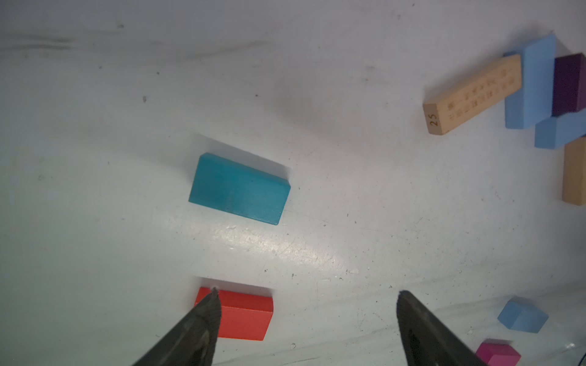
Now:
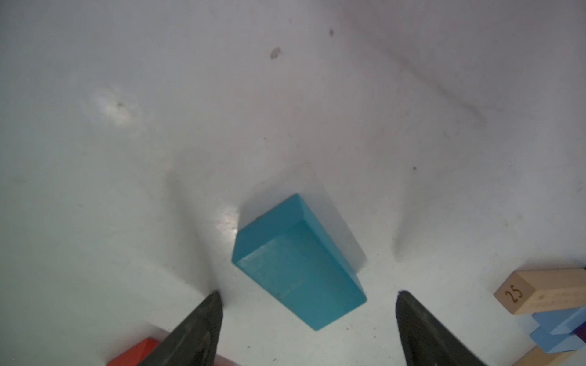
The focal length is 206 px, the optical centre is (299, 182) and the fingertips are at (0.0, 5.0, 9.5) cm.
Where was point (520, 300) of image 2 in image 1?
[437, 120]
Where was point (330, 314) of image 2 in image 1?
[274, 208]
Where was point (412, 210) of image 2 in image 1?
[281, 117]
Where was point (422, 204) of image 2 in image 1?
[284, 109]
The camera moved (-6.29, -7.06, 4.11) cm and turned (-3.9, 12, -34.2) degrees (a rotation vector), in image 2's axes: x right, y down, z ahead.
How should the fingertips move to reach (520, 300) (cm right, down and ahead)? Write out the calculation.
Same point in image 1: (437, 120)
Lens distortion: small
Without the rotation = (437, 120) rotated by (3.9, -12, 34.2) degrees = (397, 181)
Shift in x = 397 - 520 = -123 px
Pixels from centre = 397 - 299 = 98 px
Depth = (focal length · move right - pixels from centre · move ahead) / shift = (206 · (-6.29) - 98 · 4.11) / (-123) = (-1295.74 - 402.78) / (-123) = -1698.52 / (-123) = 13.8 cm
Right of the camera ≈ 14.9 cm
Down from the camera ≈ 7.5 cm
Offset = (right, down, depth) - fingertips = (14.9, 7.5, 13.8) - (0.0, 5.0, 9.5) = (14.9, 2.5, 4.3) cm
Between the fingers? no
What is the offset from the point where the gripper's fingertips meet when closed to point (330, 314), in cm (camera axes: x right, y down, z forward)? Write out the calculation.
Same point in image 1: (274, 208)
Lens distortion: small
Without the rotation = (274, 208) rotated by (3.9, -12, 34.2) degrees = (224, 163)
Shift in y = 163 - 314 = -151 px
Pixels from centre = 163 - 182 = -19 px
Depth = (focal length · move down - pixels from centre · move ahead) / shift = (206 · (-7.06) - (-19) · 4.11) / (-151) = (-1454.36 - (-78.09)) / (-151) = -1376.27 / (-151) = 9.1 cm
Right of the camera ≈ 1.4 cm
Down from the camera ≈ 5.5 cm
Offset = (right, down, depth) - fingertips = (1.4, 5.5, 9.1) - (0.0, 5.0, 9.5) = (1.4, 0.5, -0.4) cm
Between the fingers? yes
